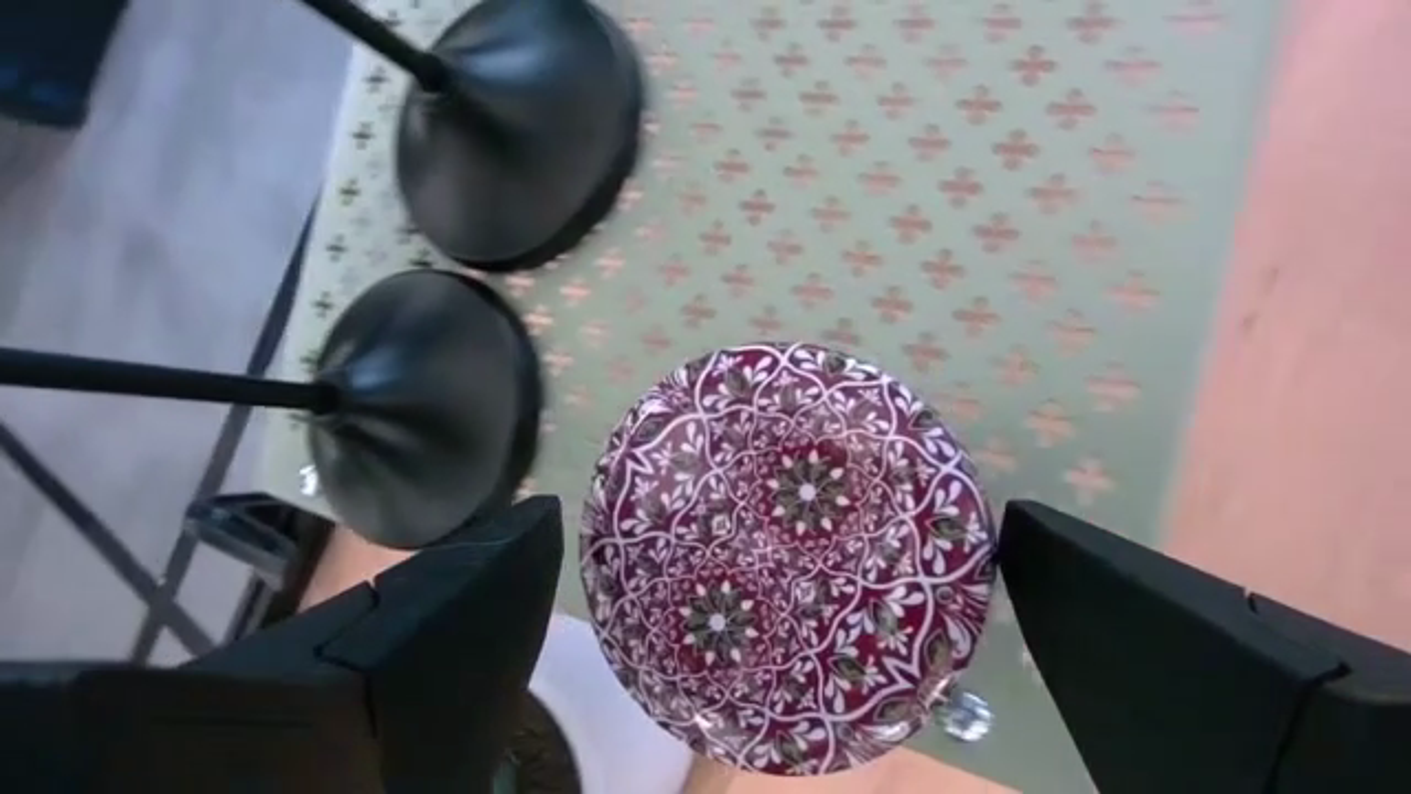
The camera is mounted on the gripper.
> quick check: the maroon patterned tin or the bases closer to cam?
the maroon patterned tin
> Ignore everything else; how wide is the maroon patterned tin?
0.062m
